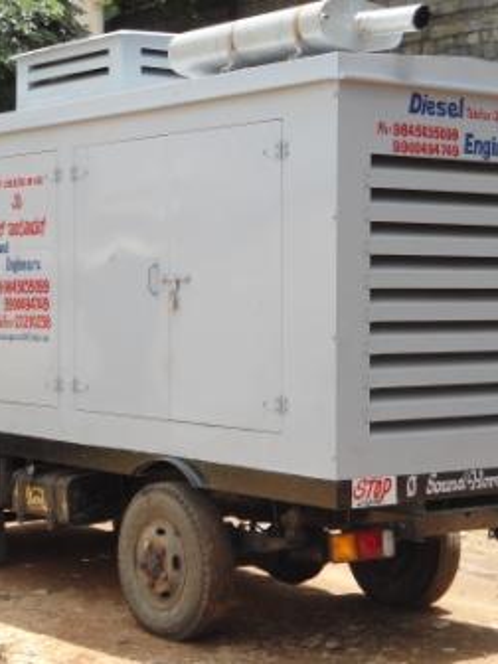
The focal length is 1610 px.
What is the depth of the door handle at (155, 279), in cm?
787.3
